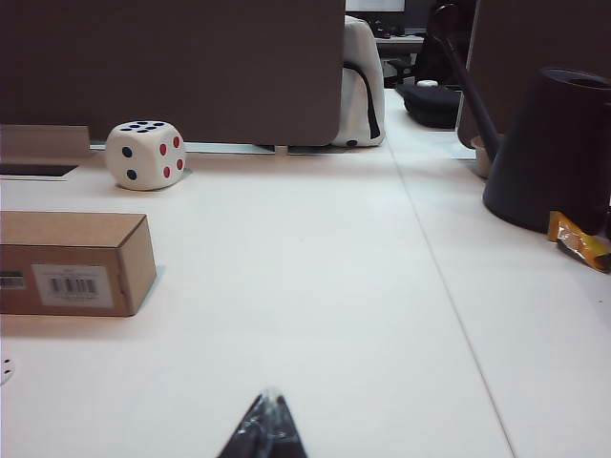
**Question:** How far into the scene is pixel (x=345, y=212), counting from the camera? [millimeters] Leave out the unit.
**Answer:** 562

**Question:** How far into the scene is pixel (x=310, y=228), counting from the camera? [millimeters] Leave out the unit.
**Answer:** 521

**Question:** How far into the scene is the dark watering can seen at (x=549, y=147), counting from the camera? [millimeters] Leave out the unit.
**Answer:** 491

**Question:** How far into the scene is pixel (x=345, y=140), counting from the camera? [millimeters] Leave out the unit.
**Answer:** 797

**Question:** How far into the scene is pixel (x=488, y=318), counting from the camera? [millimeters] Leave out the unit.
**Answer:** 374

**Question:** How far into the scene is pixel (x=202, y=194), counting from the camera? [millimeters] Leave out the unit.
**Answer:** 611

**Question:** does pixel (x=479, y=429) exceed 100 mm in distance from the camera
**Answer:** Yes.

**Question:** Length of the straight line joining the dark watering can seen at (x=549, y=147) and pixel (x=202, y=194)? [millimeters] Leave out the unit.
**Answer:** 439

